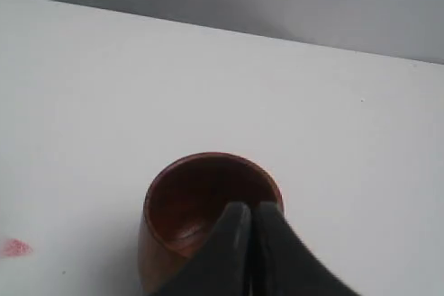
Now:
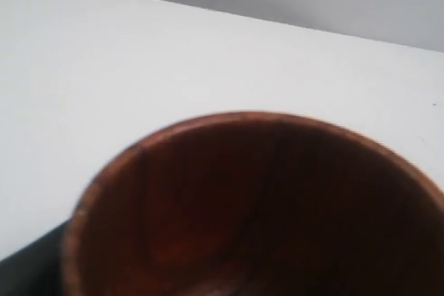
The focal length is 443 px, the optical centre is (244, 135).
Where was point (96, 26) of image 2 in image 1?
[131, 51]
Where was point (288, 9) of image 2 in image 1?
[270, 24]
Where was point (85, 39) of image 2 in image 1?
[124, 62]
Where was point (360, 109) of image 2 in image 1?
[312, 109]
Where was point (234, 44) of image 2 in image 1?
[228, 59]
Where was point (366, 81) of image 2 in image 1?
[321, 85]
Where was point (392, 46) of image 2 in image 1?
[347, 52]
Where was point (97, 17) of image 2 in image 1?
[130, 42]
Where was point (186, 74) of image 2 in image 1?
[194, 87]
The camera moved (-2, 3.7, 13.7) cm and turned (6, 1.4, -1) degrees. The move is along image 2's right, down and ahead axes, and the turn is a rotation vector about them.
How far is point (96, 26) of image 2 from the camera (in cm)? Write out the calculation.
Match in image 1: (131, 51)
Lens distortion: small
With the camera's turn undone = (131, 51) rotated by (-6, -1.4, 1) degrees = (122, 96)
Shift in y = 96 − 26 = 70 px
Pixels from centre = 96 − 135 = -39 px
Depth = (focal length × move down − pixels from centre × move ahead) ÷ shift = (443 × 3.7 − (-39) × 13.7) ÷ 70 = (1639.1 − (-534.3)) ÷ 70 = 2173.4 ÷ 70 = 31.0 cm
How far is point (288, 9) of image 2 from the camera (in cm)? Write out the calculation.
Match in image 1: (270, 24)
Lens distortion: small
With the camera's turn undone = (270, 24) rotated by (-6, -1.4, 1) degrees = (260, 73)
Shift in y = 73 − 9 = 64 px
Pixels from centre = 73 − 135 = -62 px
Depth = (focal length × move down − pixels from centre × move ahead) ÷ shift = (443 × 3.7 − (-62) × 13.7) ÷ 64 = (1639.1 − (-849.4)) ÷ 64 = 2488.5 ÷ 64 = 38.9 cm
